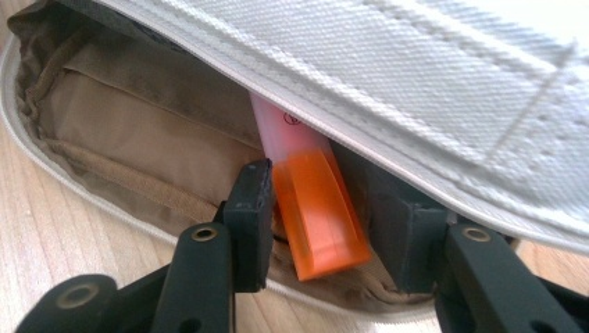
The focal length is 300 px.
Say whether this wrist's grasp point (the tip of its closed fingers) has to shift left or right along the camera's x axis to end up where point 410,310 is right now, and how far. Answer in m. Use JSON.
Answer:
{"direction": "right", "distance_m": 0.035}

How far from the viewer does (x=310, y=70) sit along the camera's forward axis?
0.212ft

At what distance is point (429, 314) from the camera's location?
10.8 cm

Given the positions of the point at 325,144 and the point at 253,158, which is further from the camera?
the point at 253,158

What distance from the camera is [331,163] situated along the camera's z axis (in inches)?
3.85

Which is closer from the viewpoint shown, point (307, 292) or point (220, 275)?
point (220, 275)

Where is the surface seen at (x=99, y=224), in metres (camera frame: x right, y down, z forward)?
(-0.080, 0.024, 0.123)

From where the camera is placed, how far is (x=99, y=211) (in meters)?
0.125

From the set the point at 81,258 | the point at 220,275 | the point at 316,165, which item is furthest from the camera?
the point at 81,258

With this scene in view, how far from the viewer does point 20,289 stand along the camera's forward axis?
11.2cm

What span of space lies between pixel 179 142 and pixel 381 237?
10.0 cm

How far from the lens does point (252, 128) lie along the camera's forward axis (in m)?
0.139

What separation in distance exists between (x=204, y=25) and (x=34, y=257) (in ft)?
0.377

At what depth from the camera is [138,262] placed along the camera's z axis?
4.64 inches

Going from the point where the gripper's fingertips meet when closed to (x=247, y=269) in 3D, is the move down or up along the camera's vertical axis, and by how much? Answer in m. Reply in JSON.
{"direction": "down", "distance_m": 0.018}

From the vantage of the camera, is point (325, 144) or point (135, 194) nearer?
point (325, 144)

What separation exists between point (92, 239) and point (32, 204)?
0.103 ft

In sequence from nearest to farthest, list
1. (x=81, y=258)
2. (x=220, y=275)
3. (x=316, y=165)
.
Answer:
(x=220, y=275)
(x=316, y=165)
(x=81, y=258)

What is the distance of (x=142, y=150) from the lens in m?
0.135

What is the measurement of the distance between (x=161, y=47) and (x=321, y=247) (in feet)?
0.429

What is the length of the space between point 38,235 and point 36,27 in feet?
0.316

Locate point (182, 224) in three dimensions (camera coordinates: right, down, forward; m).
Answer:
(-0.046, 0.024, 0.124)

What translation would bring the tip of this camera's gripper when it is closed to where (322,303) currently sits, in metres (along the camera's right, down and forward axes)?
(0.002, 0.046, 0.003)

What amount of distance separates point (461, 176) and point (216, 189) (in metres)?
0.097

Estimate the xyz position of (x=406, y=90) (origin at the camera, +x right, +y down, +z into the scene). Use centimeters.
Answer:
(2.2, -1.5, 5.9)

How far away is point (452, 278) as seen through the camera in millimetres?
62

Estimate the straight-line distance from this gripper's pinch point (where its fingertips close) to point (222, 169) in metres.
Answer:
0.046
